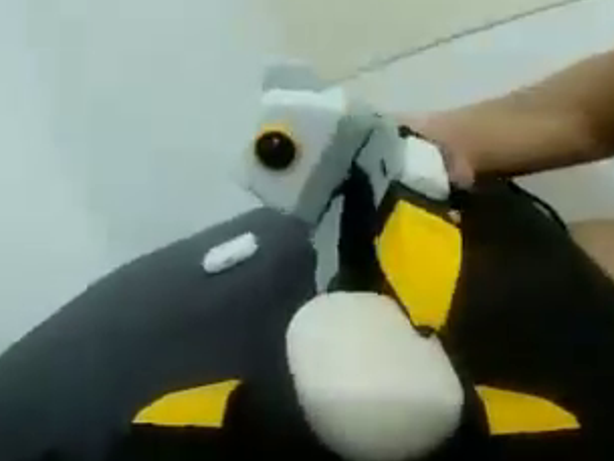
[request] Is it more than 0.43 meters from the camera to the spot at x=29, y=253? Write 1 for yes and 0 for no.
[reply] 1
[request] What depth does the camera see the spot at x=596, y=201 at?
[reply] Roughly 0.660 meters from the viewpoint.
[request] Guess how far the spot at x=247, y=1 is from the lens.
[reply] Roughly 0.637 meters.
[request] Which is the far one, the spot at x=289, y=55 or the spot at x=520, y=142?
[reply] That would be the spot at x=289, y=55.
[request] Estimate the camera's range to the spot at x=445, y=3.
[reply] Its depth is about 0.602 meters.
[request] Tell me the distance from the viewpoint to the spot at x=154, y=170.
[reply] Roughly 0.756 meters from the viewpoint.
[request] If you measured straight from the spot at x=445, y=3 to the spot at x=289, y=55 with a ruler, what would you get?
[reply] ~0.274 meters
